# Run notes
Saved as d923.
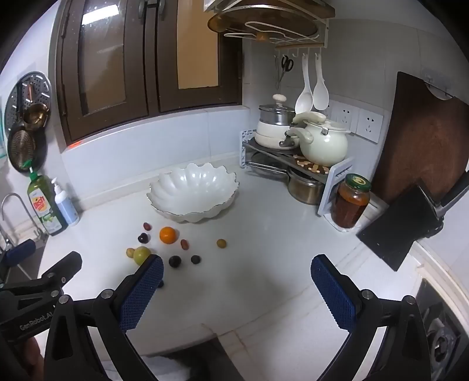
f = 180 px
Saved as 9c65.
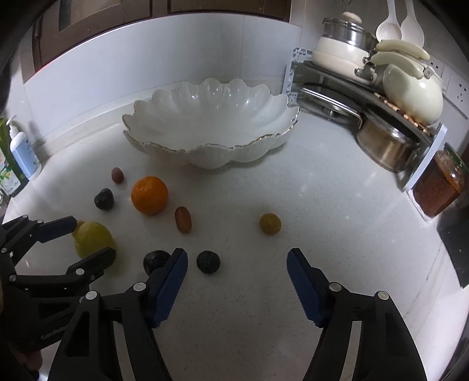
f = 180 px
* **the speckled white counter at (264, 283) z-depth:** 16 centimetres
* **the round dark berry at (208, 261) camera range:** 16 centimetres
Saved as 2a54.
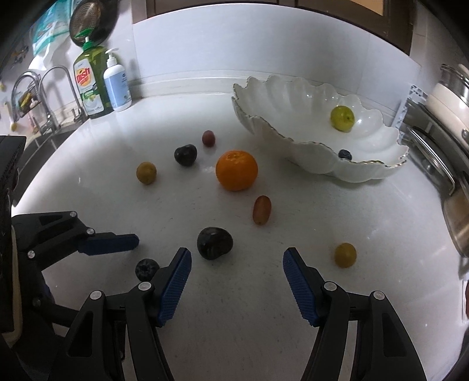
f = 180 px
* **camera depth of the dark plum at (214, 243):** 14 centimetres
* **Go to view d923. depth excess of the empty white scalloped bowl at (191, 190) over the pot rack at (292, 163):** 9 centimetres
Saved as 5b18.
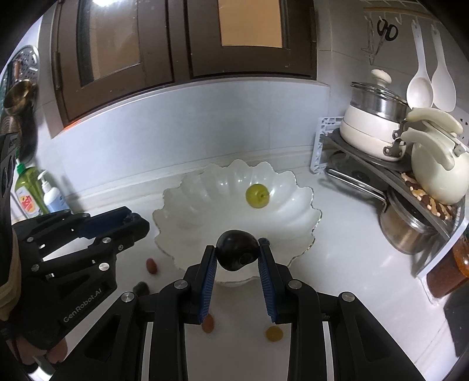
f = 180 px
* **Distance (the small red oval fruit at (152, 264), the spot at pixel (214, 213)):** 16 centimetres
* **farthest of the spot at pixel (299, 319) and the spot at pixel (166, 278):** the spot at pixel (166, 278)
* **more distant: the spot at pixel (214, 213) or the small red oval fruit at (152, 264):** the spot at pixel (214, 213)
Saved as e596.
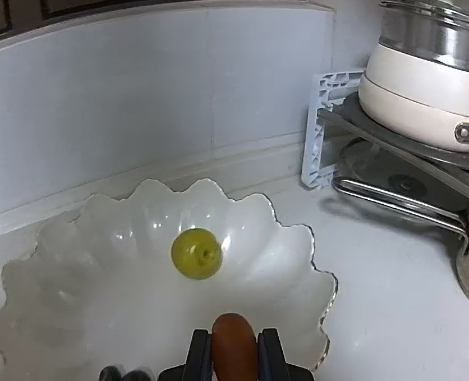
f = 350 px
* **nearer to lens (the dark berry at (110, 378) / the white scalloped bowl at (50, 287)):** the dark berry
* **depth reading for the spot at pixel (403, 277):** 34 centimetres
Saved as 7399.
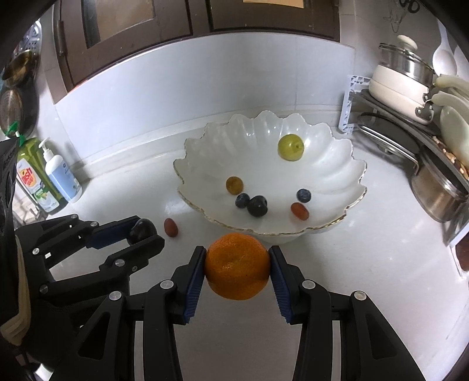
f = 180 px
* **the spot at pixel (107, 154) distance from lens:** 37 centimetres
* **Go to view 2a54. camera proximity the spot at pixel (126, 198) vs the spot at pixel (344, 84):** the spot at pixel (126, 198)
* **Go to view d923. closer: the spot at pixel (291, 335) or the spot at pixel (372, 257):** the spot at pixel (291, 335)
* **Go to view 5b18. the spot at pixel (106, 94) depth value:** 31 centimetres
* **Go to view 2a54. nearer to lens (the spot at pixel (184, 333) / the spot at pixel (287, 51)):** the spot at pixel (184, 333)
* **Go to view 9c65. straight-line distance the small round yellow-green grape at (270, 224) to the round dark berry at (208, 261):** 7 centimetres
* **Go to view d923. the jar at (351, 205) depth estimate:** 42 centimetres
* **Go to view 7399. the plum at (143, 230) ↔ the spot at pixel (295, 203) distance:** 19 centimetres
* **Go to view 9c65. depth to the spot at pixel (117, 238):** 17 centimetres
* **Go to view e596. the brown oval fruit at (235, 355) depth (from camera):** 10 centimetres
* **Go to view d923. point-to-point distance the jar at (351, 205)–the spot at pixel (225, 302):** 39 centimetres
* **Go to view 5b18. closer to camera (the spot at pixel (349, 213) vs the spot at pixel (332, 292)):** the spot at pixel (332, 292)
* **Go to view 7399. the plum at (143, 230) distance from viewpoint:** 14 centimetres
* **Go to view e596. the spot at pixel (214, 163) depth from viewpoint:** 45 centimetres
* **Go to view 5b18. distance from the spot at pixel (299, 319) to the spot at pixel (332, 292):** 24 centimetres
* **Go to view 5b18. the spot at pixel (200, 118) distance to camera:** 37 centimetres
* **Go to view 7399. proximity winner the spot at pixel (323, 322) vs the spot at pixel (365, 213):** the spot at pixel (323, 322)
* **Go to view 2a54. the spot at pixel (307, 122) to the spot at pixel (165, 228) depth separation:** 13 centimetres
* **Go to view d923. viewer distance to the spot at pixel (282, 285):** 34 centimetres
